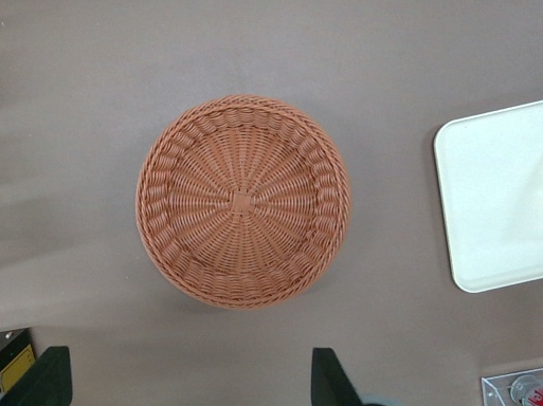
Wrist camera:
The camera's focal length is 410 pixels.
My fingers reach the basket at x=241, y=200 once I move 3.9 centimeters right, 1.1 centimeters up and 44.4 centimeters forward.
